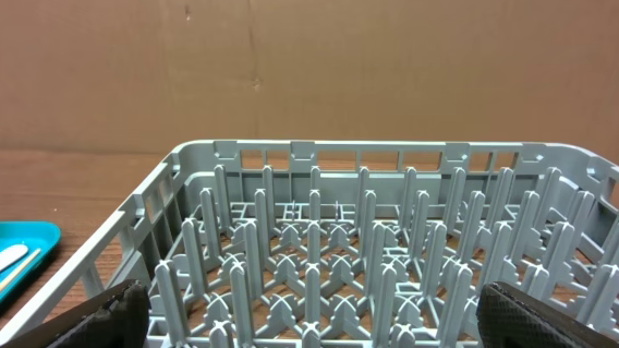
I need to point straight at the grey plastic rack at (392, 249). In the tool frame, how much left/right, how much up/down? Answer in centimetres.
right by 8.9 cm / down by 17.6 cm

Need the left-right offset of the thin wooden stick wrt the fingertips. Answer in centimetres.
left by 30.3 cm

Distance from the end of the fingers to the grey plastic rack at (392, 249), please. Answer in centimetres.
32.3 cm

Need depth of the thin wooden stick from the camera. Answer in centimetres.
35.7 cm

